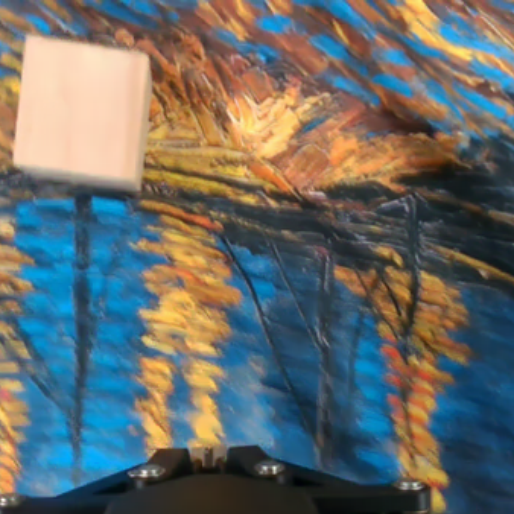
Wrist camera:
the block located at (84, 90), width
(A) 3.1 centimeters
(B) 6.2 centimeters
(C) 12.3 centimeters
(B) 6.2 centimeters
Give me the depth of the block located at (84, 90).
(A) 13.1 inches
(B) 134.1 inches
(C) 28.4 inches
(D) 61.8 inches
(A) 13.1 inches
